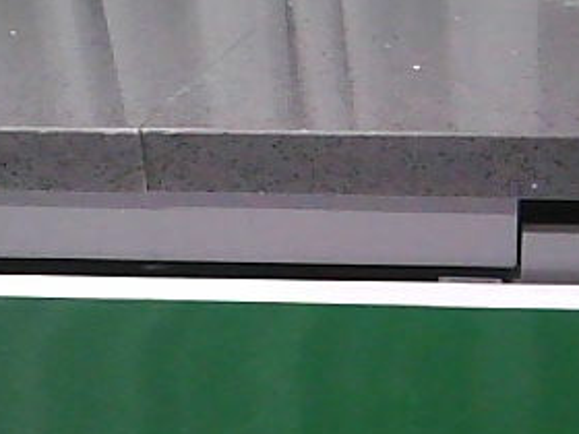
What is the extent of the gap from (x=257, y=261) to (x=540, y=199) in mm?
180

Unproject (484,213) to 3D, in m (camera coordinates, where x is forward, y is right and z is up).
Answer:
(0.600, 0.116, 0.002)

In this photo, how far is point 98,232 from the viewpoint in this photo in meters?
0.65

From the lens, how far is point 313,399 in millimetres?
366

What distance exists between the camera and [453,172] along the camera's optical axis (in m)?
0.58

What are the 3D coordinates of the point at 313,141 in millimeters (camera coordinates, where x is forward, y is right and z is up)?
(592, 14, 43)

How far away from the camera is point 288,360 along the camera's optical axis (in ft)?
1.29

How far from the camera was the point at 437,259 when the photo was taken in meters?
0.62

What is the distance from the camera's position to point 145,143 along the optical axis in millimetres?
611

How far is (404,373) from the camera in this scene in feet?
1.24

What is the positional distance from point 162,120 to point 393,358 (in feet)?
0.94

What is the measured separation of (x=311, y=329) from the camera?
41.7cm

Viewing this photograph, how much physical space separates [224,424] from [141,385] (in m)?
0.04

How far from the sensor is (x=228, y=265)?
0.65 meters

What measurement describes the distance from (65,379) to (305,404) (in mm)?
94

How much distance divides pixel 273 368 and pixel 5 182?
0.31 m

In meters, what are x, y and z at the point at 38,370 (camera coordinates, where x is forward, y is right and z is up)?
(0.400, -0.095, -0.059)
